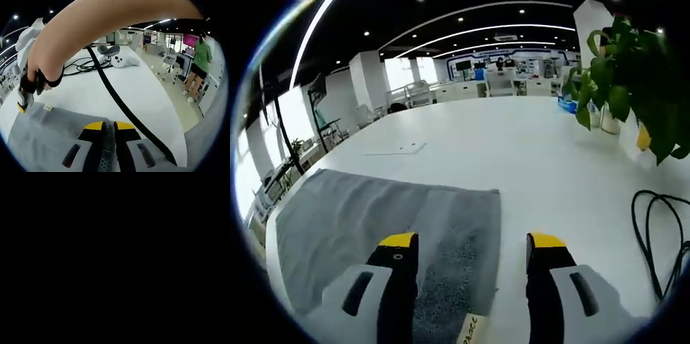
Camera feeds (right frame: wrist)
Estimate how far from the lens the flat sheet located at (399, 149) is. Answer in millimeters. 372 mm
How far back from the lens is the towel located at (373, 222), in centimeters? 17.6 cm
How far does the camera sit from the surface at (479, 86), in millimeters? 2340 mm
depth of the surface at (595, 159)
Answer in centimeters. 20.6 cm
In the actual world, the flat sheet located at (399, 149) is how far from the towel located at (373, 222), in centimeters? 23.8 cm
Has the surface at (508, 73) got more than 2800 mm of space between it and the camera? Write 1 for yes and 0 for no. 0
